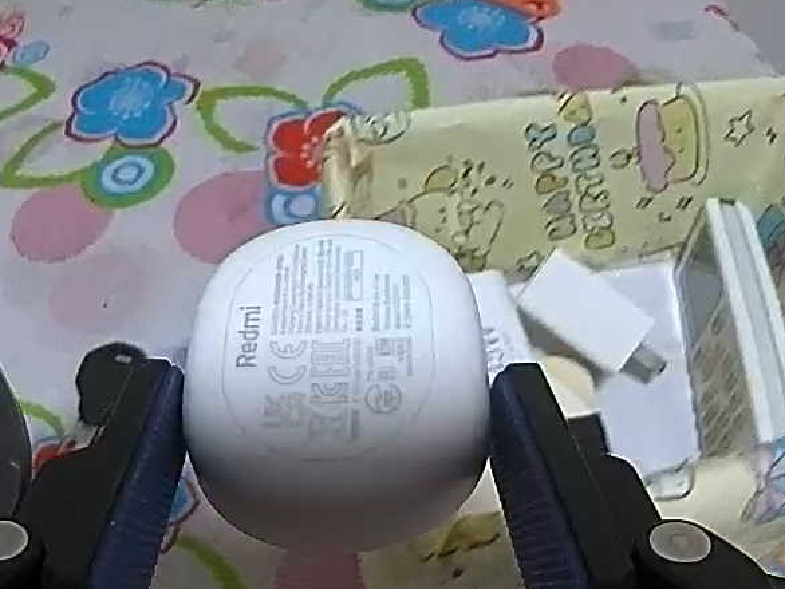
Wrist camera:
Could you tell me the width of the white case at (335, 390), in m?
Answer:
About 0.04 meters
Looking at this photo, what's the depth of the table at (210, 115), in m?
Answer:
About 0.45 meters
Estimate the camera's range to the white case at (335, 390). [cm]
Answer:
About 11 centimeters
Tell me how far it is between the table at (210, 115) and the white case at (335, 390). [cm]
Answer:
About 35 centimeters
